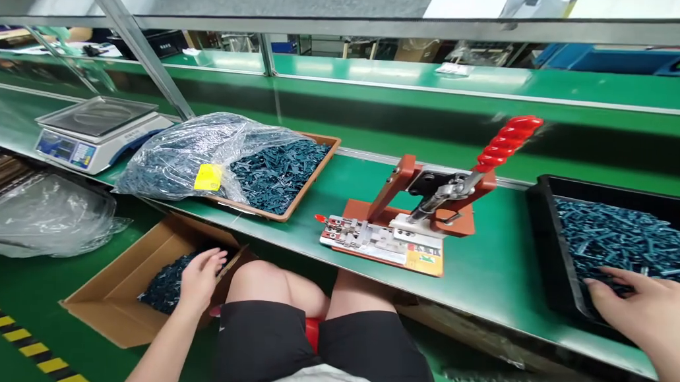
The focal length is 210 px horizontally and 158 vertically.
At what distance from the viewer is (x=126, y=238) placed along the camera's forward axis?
3.390ft

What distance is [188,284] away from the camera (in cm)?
33.0

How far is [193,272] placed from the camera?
34.5 centimetres

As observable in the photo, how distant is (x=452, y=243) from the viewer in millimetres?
518

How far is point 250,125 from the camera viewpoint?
51.4 cm

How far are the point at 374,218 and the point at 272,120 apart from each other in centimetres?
128.7

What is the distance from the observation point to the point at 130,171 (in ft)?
1.348

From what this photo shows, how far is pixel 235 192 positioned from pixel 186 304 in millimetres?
283

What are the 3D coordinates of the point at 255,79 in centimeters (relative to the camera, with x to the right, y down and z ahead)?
(-46.5, -81.1, 107.9)

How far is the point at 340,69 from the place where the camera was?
3274 mm

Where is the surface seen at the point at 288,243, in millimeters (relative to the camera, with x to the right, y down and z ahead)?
(-116, 154, 439)

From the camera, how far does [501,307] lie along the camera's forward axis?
42.0cm

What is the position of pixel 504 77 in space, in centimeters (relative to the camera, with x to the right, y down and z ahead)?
(83.0, -78.3, 129.9)

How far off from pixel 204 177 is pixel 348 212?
347 mm

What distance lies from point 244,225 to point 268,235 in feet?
0.223

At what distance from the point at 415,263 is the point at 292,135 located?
0.496m

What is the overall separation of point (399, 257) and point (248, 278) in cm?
38.0

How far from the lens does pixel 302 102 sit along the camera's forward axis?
128.5cm
